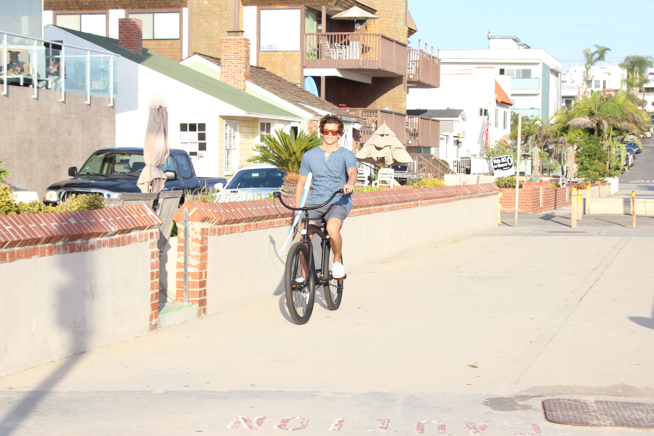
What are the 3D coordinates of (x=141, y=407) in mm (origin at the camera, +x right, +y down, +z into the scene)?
(-1196, 1221, 5270)

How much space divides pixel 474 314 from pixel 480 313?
0.29 ft

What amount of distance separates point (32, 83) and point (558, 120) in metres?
31.3

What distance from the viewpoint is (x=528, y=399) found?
18.0 feet

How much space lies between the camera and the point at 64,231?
20.8ft

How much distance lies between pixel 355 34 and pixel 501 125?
3746cm

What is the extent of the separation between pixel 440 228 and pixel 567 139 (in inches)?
1062

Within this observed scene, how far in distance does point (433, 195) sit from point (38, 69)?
9.10 m

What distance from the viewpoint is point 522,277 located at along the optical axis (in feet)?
38.3

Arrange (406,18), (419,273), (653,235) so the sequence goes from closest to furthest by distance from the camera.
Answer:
(419,273)
(653,235)
(406,18)

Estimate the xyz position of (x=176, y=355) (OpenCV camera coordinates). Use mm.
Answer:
(-1246, 1134, 6762)

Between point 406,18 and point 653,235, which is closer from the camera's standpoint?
point 653,235

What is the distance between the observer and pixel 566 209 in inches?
1293

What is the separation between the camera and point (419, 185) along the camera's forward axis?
77.0 feet

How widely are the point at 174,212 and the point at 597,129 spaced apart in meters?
35.8

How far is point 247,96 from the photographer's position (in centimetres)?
2745

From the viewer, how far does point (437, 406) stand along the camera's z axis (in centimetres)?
532

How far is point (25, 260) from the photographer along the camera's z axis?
19.7 feet

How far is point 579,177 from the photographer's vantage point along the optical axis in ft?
137

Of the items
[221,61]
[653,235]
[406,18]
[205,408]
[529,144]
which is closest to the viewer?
[205,408]

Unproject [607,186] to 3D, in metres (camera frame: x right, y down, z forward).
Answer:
(14.43, -1.63, 42.03)

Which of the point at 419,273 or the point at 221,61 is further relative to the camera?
the point at 221,61
